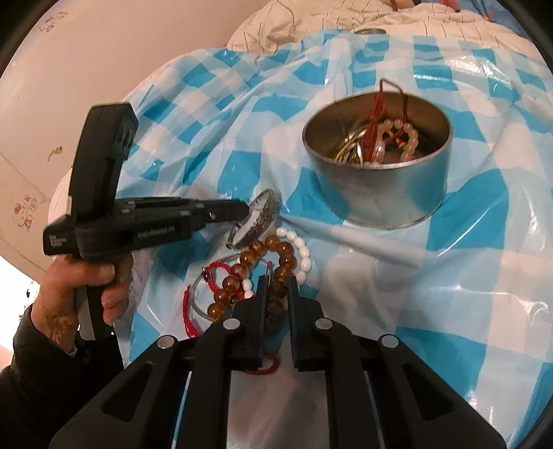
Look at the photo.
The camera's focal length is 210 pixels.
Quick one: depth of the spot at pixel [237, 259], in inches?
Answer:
About 6.4 inches.
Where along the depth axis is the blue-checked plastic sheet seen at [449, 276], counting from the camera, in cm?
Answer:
Its depth is about 8.6 centimetres.
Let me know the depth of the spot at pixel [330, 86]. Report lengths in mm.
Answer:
Roughly 227 millimetres from the viewpoint.
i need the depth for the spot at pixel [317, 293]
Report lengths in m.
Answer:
It's roughly 0.127 metres from the lens.
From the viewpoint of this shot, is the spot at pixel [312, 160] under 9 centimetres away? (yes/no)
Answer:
No.
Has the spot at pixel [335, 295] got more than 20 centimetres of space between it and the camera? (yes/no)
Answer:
No.
